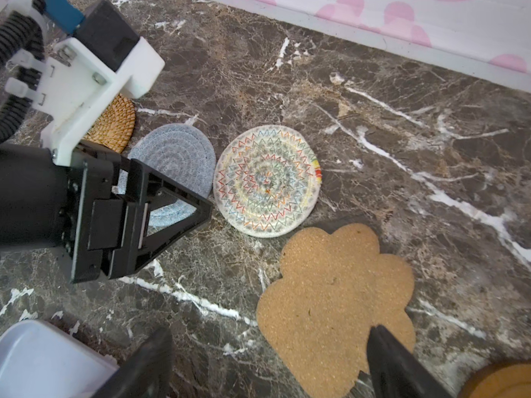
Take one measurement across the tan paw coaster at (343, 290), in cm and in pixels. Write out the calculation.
Real size ≈ 12.1 cm
Edge pixels: (273, 348), (401, 258)
Apparent size = √((401 - 273)² + (348 - 258)²) = 156 px
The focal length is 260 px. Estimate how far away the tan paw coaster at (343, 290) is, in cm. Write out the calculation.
Depth = focal length · real size / apparent size = 260 · 12.1 / 156 = 20.2 cm
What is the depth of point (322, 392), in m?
0.192
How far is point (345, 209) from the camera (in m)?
0.233
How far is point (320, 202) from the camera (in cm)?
23.9
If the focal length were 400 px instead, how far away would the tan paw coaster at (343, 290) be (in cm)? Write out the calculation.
Depth = focal length · real size / apparent size = 400 · 12.1 / 156 = 31.0 cm
